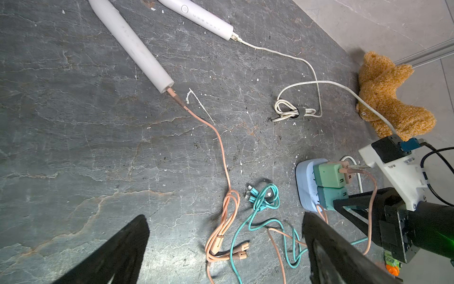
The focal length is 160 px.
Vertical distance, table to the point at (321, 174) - 5.0cm
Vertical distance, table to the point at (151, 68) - 2.0cm
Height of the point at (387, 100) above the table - 8.3cm
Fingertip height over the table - 14.6cm
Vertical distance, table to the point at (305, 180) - 2.7cm
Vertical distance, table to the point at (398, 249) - 14.7cm
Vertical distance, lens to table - 23.6cm
